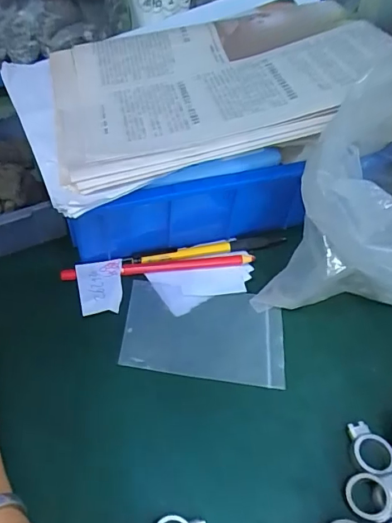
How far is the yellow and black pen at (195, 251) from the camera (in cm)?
40.1
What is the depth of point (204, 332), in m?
0.352
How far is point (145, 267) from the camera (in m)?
0.388
